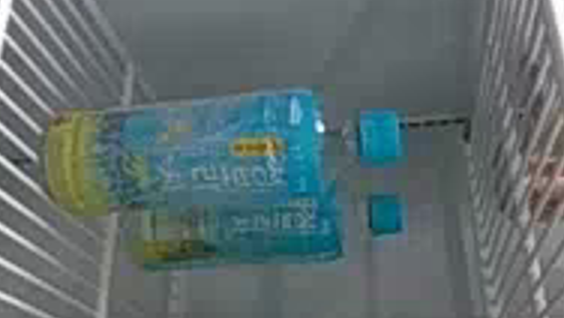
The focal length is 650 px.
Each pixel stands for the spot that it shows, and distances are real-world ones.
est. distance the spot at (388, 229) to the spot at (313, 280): 7 inches
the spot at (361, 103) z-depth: 24 inches
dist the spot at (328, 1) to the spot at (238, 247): 8 inches
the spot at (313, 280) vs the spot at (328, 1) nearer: the spot at (328, 1)
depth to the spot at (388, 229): 19 inches
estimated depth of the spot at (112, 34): 20 inches
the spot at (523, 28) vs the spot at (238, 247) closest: the spot at (523, 28)
